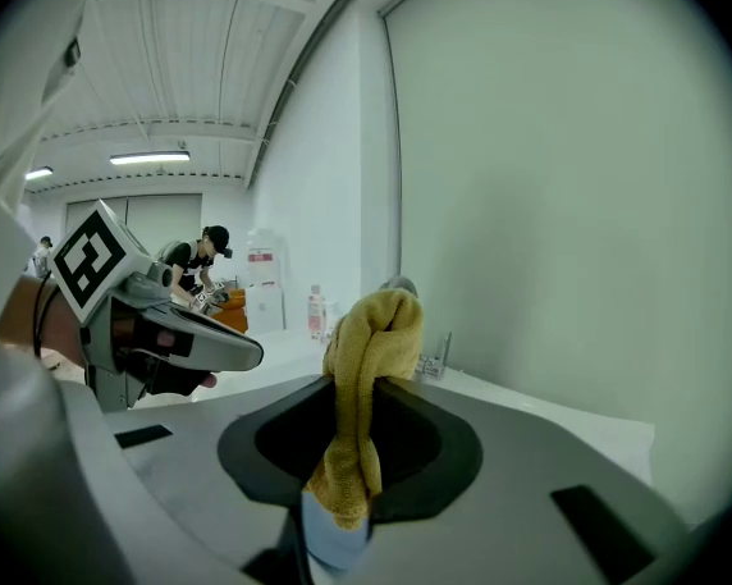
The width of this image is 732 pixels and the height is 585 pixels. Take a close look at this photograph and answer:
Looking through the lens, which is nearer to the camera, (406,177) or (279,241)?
(406,177)

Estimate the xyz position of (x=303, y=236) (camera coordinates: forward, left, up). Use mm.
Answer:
(994, 336, 307)

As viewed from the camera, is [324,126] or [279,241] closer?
[324,126]

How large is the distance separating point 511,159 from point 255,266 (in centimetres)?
156.5

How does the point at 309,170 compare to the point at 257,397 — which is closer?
the point at 257,397

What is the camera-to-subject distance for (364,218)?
599 mm

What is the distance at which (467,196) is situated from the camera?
46.4 cm

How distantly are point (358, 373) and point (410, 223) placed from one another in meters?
0.62

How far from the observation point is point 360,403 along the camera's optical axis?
0.318 feet

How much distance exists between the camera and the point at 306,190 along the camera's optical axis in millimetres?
928

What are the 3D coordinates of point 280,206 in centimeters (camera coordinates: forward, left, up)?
(132.8, 64.9, 66.1)

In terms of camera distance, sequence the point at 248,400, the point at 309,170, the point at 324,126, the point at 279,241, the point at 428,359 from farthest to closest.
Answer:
the point at 279,241, the point at 309,170, the point at 324,126, the point at 428,359, the point at 248,400

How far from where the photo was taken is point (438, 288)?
574 mm

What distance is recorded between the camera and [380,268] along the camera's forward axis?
26.01 inches

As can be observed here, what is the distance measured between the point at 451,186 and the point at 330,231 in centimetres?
47.4

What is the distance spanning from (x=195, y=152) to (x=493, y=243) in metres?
3.75

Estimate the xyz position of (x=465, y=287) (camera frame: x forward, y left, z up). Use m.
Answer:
(0.506, -0.273, 0.013)

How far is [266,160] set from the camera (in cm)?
177.7

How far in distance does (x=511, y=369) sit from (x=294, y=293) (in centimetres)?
114.3

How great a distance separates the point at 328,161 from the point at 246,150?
8.506 feet

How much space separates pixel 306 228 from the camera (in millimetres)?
958

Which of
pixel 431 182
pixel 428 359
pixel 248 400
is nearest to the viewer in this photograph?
pixel 248 400

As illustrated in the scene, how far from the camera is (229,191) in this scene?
2.86m
